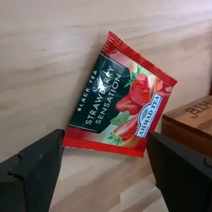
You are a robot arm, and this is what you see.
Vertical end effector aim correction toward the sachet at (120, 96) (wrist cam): up
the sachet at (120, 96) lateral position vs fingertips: 5 mm to the right
